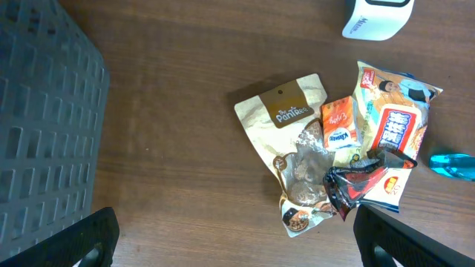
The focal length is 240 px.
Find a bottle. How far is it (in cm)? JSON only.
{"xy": [454, 165], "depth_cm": 36.8}
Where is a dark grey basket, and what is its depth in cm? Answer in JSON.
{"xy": [53, 71], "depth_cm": 25.1}
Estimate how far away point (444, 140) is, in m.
0.41
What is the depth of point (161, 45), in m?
0.41
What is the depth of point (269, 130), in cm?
36.2
